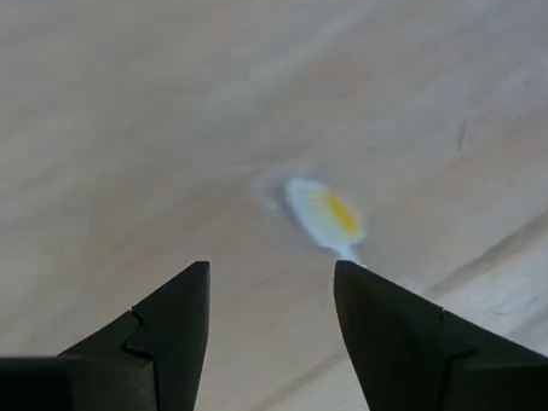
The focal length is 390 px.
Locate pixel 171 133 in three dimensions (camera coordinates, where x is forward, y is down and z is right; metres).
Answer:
(0.131, -0.025, -0.035)

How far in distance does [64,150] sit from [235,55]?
2.57 inches

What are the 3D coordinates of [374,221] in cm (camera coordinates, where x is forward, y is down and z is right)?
(16.8, 0.7, 4.1)

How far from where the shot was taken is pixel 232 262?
0.150m

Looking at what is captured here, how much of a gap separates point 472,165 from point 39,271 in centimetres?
17.8

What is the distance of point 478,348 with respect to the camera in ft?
0.209

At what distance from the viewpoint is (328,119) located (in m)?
0.150

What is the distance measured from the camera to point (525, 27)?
0.562 feet

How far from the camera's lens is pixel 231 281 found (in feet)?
0.498

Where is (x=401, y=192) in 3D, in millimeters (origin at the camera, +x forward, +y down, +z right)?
(169, -5, 52)

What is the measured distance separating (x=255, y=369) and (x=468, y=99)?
143 millimetres

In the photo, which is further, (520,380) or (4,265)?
(4,265)

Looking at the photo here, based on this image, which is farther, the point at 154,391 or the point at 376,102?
the point at 376,102

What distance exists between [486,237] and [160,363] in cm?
17.5

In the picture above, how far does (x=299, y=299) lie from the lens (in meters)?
0.164

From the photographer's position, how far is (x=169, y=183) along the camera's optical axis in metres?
0.135

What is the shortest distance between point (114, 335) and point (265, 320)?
0.341 ft

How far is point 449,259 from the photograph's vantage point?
186 millimetres

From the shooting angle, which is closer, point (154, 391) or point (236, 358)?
point (154, 391)

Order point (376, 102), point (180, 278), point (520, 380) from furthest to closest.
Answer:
1. point (376, 102)
2. point (180, 278)
3. point (520, 380)

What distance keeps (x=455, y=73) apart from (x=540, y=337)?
0.151 metres

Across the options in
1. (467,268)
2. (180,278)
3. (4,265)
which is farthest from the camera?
(467,268)

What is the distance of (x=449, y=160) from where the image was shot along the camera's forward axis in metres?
0.174
